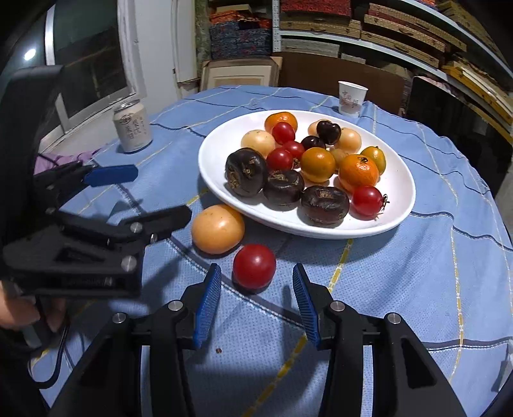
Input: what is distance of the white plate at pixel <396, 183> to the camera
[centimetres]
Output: 19.5 centimetres
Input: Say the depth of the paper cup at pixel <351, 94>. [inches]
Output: 13.9 inches
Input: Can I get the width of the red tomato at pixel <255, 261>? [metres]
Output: 0.029 metres
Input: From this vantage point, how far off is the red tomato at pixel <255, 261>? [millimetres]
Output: 130 millimetres
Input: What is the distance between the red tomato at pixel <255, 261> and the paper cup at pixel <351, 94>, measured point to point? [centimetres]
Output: 44.4 centimetres
